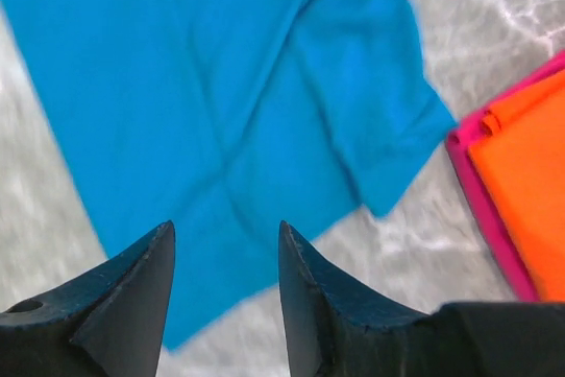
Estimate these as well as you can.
[request] Is the right half of the image free of the part of the magenta-pink cloth @ (468, 132)?
A. no B. yes
[reply] A
[request] Measured horizontally, which side edge of the photo is a shorter distance from the orange t-shirt @ (519, 159): right or left?
A. right B. left
[reply] A
